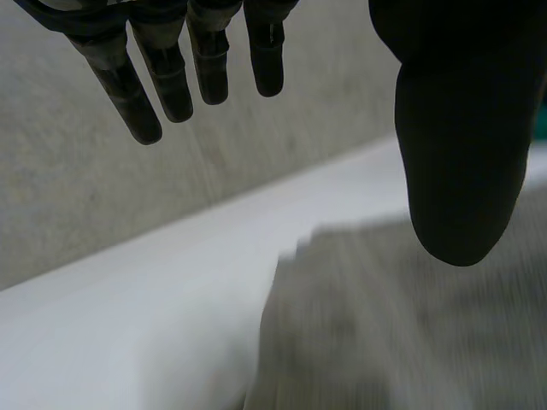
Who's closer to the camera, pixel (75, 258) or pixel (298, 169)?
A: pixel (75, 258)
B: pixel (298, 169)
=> A
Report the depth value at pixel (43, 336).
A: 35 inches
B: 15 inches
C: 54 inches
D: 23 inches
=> B
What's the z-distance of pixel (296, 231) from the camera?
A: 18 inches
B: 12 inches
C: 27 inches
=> A
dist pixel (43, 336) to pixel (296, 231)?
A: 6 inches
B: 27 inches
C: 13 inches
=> C
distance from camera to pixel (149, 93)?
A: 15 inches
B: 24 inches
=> B
